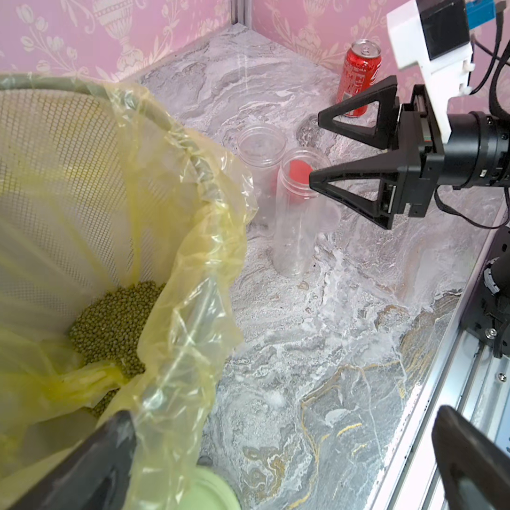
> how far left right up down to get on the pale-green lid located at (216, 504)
Left by 5 centimetres; down by 15 centimetres
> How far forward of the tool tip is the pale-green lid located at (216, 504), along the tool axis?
5 centimetres
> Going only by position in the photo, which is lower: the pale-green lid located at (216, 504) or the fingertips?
The pale-green lid located at (216, 504)
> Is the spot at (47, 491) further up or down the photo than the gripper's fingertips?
Down
